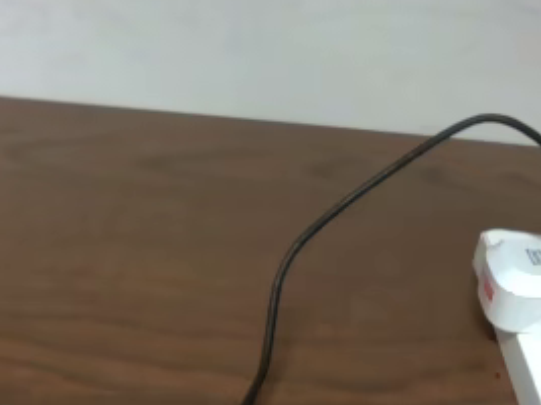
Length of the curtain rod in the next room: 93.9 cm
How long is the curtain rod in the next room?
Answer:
The curtain rod in the next room is 93.9 cm long.
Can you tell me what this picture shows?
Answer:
A dark cable curves across a brown wood-grain surface, with a white object at the right edge and a pale area behind.
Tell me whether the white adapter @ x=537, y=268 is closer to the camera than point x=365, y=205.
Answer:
Yes.
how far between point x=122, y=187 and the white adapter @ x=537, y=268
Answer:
~308 millimetres.
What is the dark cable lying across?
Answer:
A brown wood-grain surface
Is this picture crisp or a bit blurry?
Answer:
It's a bit blurry, with soft edges and little fine detail.
